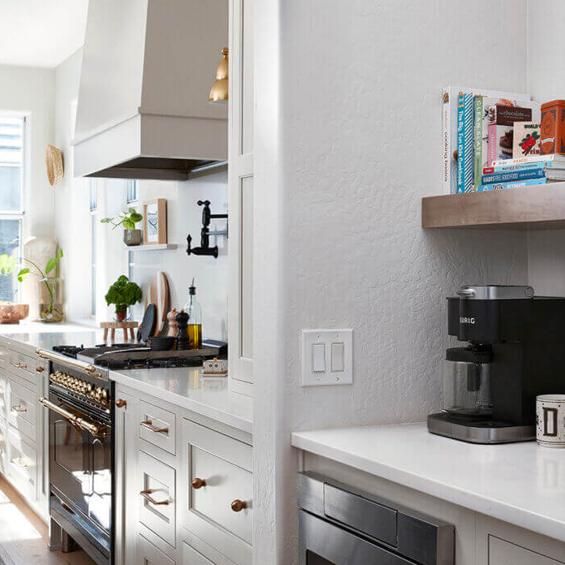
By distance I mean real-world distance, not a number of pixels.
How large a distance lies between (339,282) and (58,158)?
17.2 feet

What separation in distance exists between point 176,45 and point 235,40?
1.22 meters

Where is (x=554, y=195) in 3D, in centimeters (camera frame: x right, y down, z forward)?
(51, -16, 152)

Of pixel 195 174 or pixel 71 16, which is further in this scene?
pixel 71 16

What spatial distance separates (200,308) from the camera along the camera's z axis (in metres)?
4.08

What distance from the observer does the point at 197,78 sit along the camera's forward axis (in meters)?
3.49

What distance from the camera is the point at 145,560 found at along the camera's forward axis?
274 centimetres

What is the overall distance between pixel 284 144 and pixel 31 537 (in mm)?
2989

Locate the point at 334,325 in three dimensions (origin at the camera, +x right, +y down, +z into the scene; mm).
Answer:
(111, 91, 1757)

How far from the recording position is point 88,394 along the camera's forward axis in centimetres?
325

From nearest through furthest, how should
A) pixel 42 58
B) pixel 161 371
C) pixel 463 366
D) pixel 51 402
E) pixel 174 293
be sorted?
pixel 463 366
pixel 161 371
pixel 51 402
pixel 174 293
pixel 42 58

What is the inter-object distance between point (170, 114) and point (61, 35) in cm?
277

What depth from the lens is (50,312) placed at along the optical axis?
21.2 feet

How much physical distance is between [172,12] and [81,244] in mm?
3222

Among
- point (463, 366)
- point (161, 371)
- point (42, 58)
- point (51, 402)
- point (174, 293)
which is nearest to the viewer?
point (463, 366)

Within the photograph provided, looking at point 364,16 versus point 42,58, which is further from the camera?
point 42,58

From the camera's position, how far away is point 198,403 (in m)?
2.26

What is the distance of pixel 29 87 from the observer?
264 inches

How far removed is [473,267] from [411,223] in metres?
0.20

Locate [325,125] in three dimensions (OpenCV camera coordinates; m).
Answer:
(0.09, -0.34, 1.75)

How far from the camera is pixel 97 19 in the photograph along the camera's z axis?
416 cm

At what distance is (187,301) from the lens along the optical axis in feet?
14.4

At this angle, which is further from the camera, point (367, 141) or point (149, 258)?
point (149, 258)
